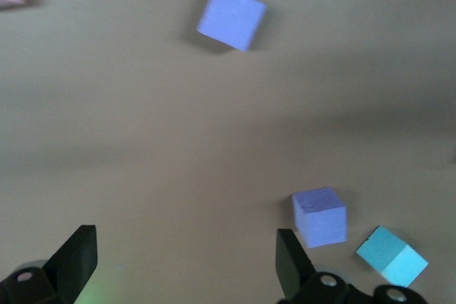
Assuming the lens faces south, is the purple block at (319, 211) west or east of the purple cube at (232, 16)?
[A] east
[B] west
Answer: B
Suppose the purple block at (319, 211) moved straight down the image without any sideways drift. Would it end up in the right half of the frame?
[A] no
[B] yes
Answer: B
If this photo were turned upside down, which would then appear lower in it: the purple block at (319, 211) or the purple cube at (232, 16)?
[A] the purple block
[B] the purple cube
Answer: B
